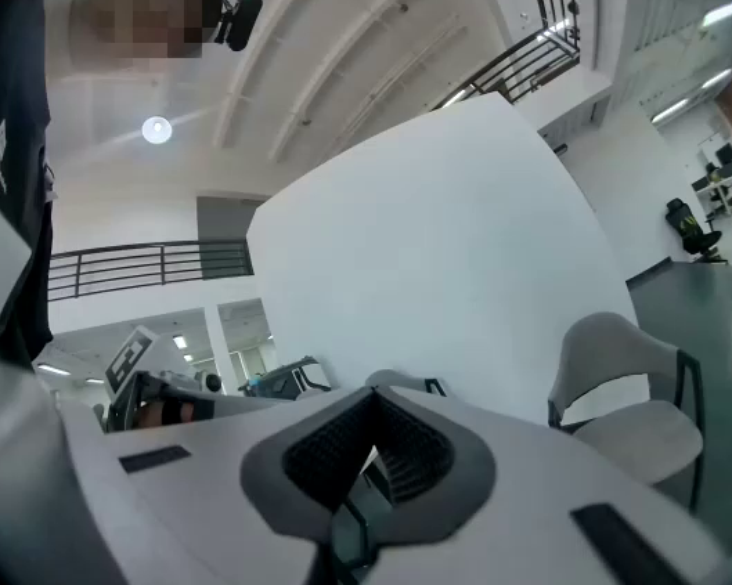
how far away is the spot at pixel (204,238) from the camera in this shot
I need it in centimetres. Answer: Roughly 339.7 cm.
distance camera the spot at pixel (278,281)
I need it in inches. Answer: Roughly 113.2 in.
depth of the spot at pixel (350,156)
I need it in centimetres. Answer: Roughly 165.6 cm.
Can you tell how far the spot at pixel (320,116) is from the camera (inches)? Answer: Roughly 157.3 in.
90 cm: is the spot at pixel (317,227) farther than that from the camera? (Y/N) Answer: Y.
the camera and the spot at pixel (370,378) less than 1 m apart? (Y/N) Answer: N.
